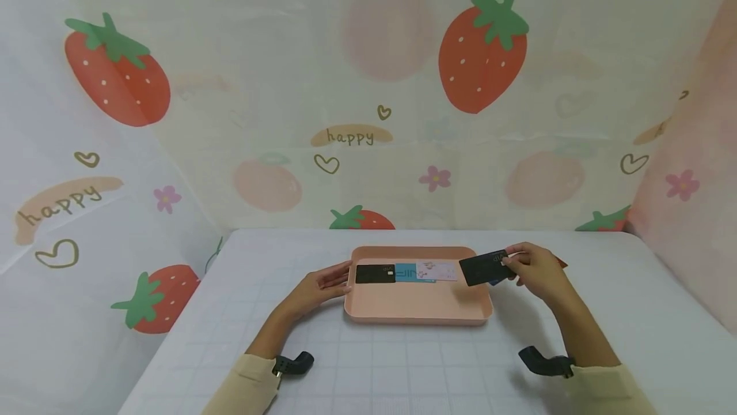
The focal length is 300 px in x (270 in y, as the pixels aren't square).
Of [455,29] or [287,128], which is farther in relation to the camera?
[287,128]

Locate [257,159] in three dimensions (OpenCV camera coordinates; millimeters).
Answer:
(-247, -114, 636)

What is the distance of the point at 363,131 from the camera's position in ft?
1.886

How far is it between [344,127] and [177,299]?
1.838ft

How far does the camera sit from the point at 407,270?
2.144 feet

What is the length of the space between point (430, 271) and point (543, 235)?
306 millimetres

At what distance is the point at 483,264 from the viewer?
54.0 centimetres

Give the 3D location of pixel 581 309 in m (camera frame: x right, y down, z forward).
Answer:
(0.281, 0.152, 0.397)

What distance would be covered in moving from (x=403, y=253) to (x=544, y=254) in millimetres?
301

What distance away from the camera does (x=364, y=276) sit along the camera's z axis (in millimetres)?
643

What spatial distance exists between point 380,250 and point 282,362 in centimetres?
31.6

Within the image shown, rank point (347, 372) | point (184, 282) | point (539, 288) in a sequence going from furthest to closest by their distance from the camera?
point (184, 282) → point (347, 372) → point (539, 288)

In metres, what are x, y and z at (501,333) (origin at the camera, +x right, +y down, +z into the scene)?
(0.230, 0.250, 0.529)

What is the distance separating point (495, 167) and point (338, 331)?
48.0 centimetres

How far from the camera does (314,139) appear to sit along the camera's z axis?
1.957ft

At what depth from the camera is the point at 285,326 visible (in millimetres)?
520

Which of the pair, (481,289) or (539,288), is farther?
(481,289)

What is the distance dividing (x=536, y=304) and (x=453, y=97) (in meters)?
0.447

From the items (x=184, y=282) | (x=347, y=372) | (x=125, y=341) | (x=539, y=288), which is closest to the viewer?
(x=539, y=288)

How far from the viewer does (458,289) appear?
1.980 feet

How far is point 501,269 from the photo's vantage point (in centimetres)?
53.6

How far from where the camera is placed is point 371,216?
29.15 inches

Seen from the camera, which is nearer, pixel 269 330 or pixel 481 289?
pixel 269 330
